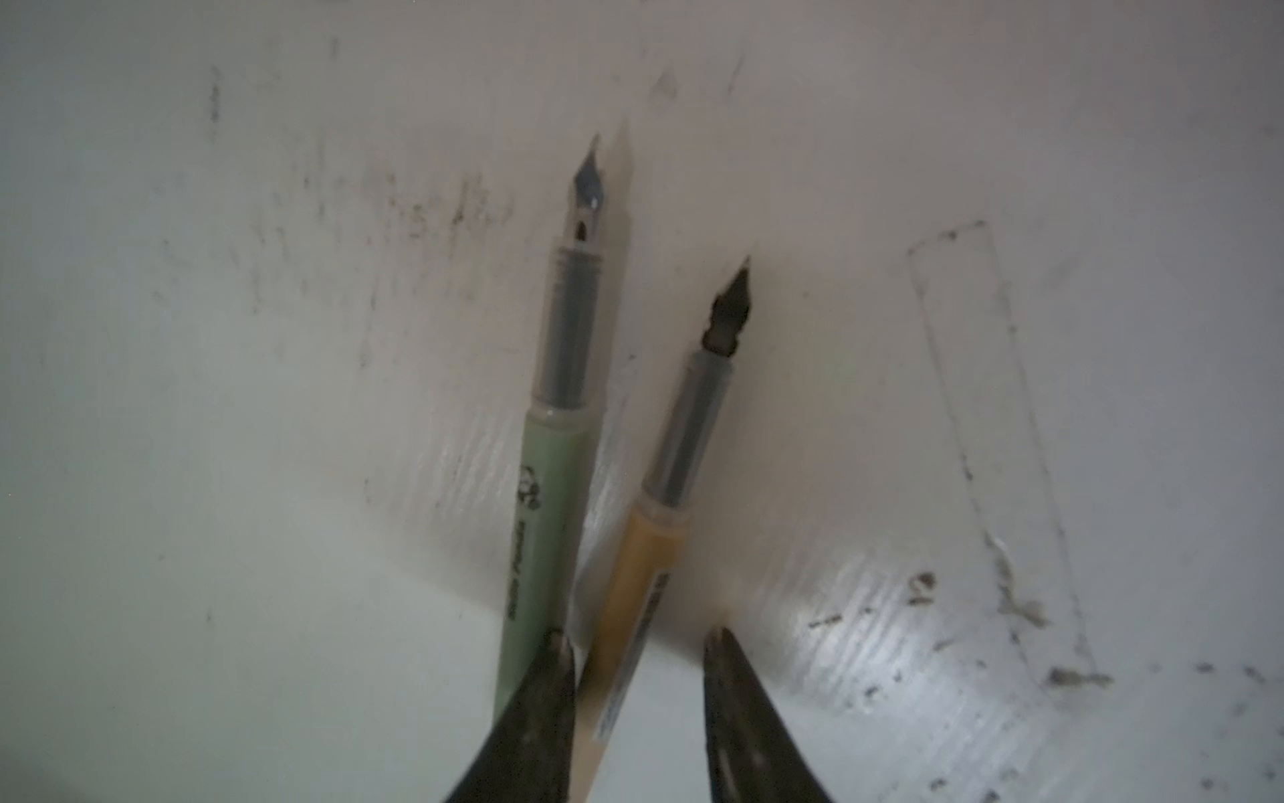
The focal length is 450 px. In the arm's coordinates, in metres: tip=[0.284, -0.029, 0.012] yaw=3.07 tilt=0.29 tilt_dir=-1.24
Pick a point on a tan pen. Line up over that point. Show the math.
Tan pen: at (652, 550)
Where the gripper would land: (640, 653)
Offset right in the picture ~ 0.003 m
Offset up in the picture ~ 0.024 m
Picture right, in the arm's axes = (cos(yaw), sin(yaw)) = (cos(3.07), sin(3.07)) = (-0.997, 0.072)
Picture up, in the arm's axes = (-sin(yaw), cos(yaw)) = (-0.072, -0.997)
Move = offset right * picture right + offset up * picture up = 0.003 * (-0.997, 0.072) + 0.024 * (-0.072, -0.997) = (-0.005, -0.024) m
New position = tip + move = (0.284, -0.029) + (-0.005, -0.024) = (0.279, -0.053) m
Distance to move = sqrt((-0.005)**2 + (-0.024)**2) = 0.025 m
Lined up to begin with (within 0.02 m)? 0.025 >= 0.02, so no
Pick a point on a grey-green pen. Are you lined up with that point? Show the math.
Grey-green pen: at (557, 445)
Where the gripper would land: (640, 653)
Offset right in the picture ~ -0.015 m
Offset up in the picture ~ 0.044 m
Picture right, in the arm's axes = (cos(yaw), sin(yaw)) = (cos(3.07), sin(3.07)) = (-0.997, 0.072)
Picture up, in the arm's axes = (-sin(yaw), cos(yaw)) = (-0.072, -0.997)
Move = offset right * picture right + offset up * picture up = -0.015 * (-0.997, 0.072) + 0.044 * (-0.072, -0.997) = (0.012, -0.045) m
New position = tip + move = (0.284, -0.029) + (0.012, -0.045) = (0.296, -0.074) m
Distance to move = sqrt(0.012**2 + (-0.045)**2) = 0.047 m
Lined up (within 0.02 m)? 0.047 >= 0.02, so no
